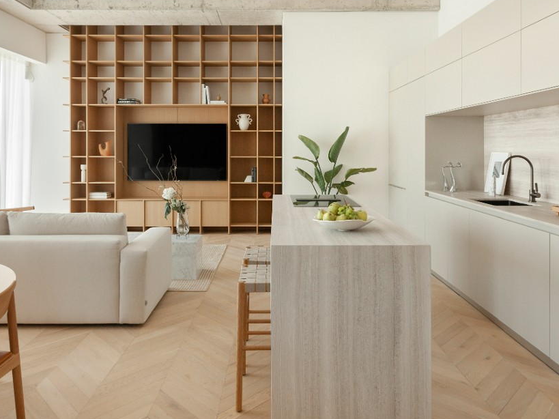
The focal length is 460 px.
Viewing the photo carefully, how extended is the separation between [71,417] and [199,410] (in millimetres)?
569

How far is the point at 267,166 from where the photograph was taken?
23.2 ft

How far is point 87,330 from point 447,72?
354 cm

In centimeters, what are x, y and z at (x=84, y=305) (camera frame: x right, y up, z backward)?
(-133, -65, -318)

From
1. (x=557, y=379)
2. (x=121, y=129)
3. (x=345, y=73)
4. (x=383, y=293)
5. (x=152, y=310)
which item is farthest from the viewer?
(x=121, y=129)

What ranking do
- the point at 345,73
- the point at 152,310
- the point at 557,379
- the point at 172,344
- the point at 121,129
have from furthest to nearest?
the point at 121,129, the point at 345,73, the point at 152,310, the point at 172,344, the point at 557,379

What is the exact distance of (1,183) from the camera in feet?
20.8

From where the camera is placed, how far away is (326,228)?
224 centimetres

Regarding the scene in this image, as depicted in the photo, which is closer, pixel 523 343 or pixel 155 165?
pixel 523 343

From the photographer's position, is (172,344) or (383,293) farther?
(172,344)

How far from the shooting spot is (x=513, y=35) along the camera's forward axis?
2934mm

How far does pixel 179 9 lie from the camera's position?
5784mm

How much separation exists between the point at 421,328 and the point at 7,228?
2.87 metres

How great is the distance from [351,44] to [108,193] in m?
4.19

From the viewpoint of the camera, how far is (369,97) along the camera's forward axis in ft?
19.4

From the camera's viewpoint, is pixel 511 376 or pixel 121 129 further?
pixel 121 129

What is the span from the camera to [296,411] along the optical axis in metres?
1.94

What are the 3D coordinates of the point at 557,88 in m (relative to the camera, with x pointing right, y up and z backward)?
(1.54, 0.67, -2.51)

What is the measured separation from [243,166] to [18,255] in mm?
4289

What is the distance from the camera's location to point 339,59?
589 centimetres

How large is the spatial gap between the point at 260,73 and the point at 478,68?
4082 millimetres

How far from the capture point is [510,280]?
2.93m

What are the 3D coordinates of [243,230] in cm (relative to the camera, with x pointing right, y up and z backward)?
(-55, -31, -708)
